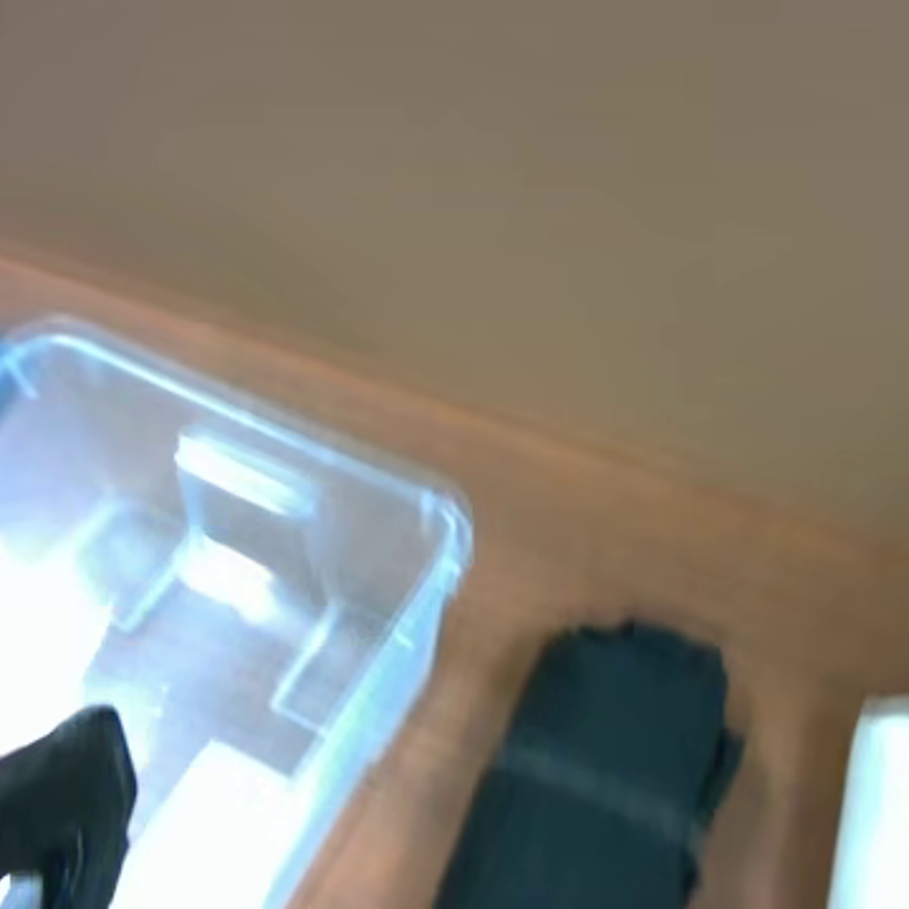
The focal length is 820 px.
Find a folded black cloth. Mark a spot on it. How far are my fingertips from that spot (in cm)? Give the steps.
Where the fingertips would meet: pixel (543, 752), depth ≈ 9.5 cm
Folded black cloth: pixel (604, 756), depth ≈ 41.7 cm
Ahead = object depth − fingertip depth = 41.7 − 9.5 = 32.2 cm
Right of the fingertips ≈ 3.0 cm
Down from the fingertips ≈ 12.1 cm
Total distance = √(ahead² + right² + down²) = √(32.2² + 3.0² + 12.1²) = 34.5 cm
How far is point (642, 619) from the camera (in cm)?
52.8
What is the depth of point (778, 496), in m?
0.547
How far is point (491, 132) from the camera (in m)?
0.399
